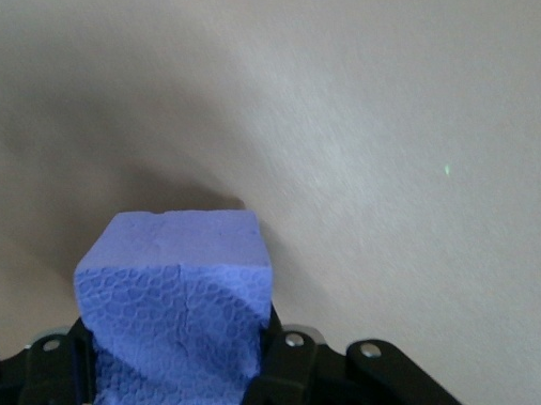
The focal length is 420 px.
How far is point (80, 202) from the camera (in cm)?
18.6
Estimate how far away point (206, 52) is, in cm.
17.9
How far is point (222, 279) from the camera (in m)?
0.118
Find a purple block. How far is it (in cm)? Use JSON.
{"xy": [173, 286], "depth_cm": 11.8}
